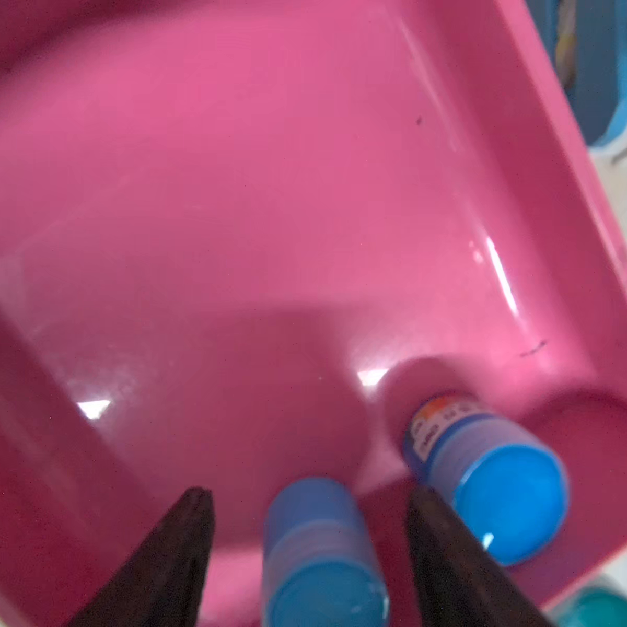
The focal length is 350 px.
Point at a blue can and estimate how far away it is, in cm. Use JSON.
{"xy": [323, 582], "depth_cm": 8.7}
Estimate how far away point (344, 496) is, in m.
0.11
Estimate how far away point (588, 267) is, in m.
0.10
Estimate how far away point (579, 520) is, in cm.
9.5
